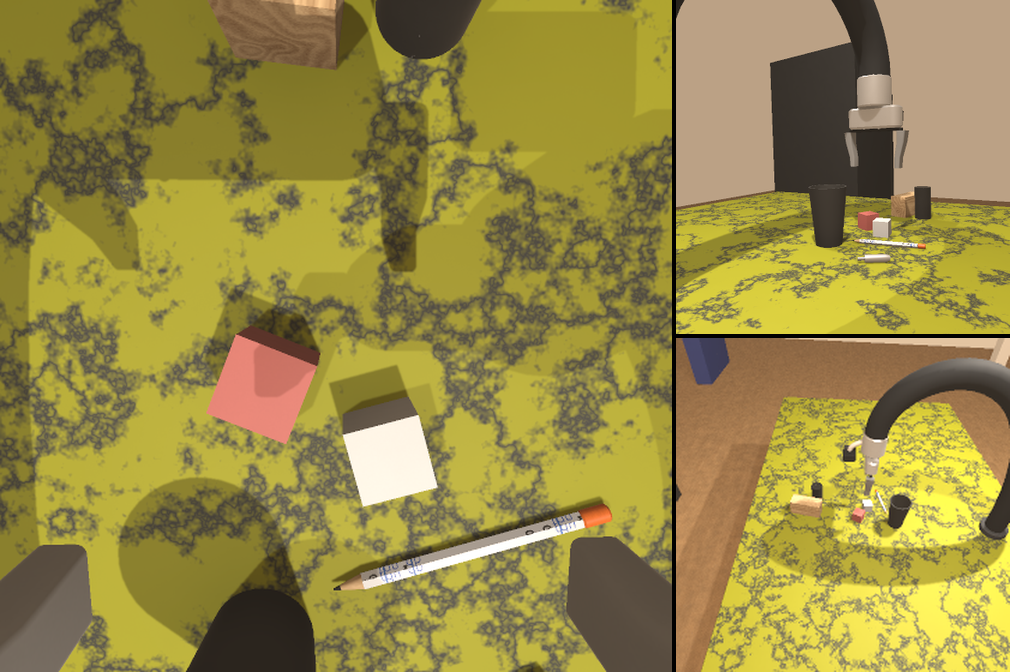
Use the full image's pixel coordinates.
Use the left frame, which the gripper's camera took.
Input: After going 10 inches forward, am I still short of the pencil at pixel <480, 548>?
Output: no
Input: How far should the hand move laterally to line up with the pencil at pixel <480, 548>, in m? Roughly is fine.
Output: right: 0.07 metres
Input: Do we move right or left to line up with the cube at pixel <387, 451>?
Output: right
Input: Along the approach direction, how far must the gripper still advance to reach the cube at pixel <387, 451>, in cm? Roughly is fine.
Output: 10 centimetres
